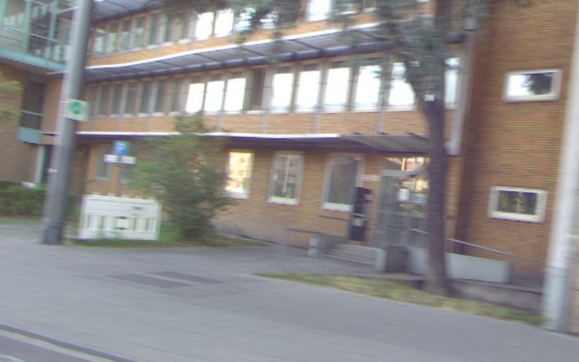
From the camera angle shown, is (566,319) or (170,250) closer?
(566,319)

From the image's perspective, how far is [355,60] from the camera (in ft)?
33.3

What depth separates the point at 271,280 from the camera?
41.7 ft

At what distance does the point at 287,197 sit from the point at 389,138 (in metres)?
5.01

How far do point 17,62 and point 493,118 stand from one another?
2899cm

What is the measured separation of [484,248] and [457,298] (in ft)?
15.6

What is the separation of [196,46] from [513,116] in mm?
16175

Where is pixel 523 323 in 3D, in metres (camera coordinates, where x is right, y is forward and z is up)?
(4.02, 10.69, -2.37)

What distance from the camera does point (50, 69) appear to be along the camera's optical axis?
1542 inches

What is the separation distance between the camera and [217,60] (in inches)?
1062

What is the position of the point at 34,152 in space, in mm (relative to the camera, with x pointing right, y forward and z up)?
(-14663, 42671, 1486)

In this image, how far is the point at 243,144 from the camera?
25806 mm

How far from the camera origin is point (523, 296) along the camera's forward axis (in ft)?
41.2

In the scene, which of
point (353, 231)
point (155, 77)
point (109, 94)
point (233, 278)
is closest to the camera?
point (233, 278)

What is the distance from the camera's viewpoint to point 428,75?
10725mm

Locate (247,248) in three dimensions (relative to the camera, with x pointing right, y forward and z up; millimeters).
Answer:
(-1188, 20038, -1940)

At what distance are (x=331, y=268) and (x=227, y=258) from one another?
2464 mm

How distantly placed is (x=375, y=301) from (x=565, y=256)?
3345 millimetres

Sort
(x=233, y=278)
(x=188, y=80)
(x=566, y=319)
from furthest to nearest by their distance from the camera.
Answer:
1. (x=188, y=80)
2. (x=233, y=278)
3. (x=566, y=319)

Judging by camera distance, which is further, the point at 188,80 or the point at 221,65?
the point at 188,80

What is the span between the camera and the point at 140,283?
10632 millimetres

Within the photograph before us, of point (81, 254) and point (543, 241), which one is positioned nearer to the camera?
point (81, 254)

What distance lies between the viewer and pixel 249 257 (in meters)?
16.8
